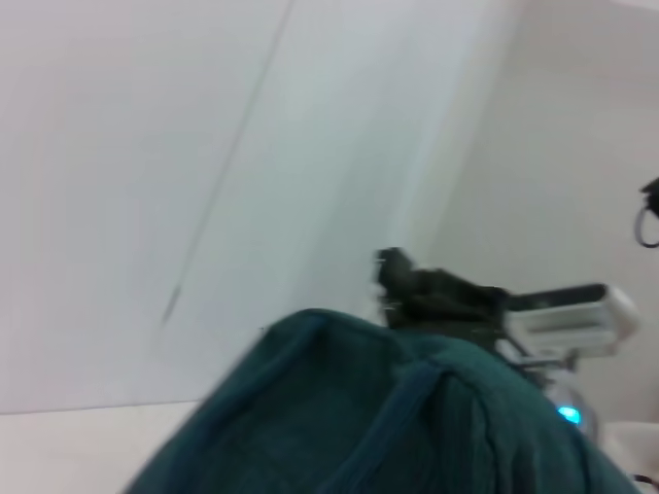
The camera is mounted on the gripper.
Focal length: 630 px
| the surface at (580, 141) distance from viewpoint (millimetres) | 1499 |
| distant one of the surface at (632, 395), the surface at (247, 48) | surface at (632, 395) |
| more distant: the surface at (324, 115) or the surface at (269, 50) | surface at (324, 115) |
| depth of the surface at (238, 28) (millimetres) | 616 |
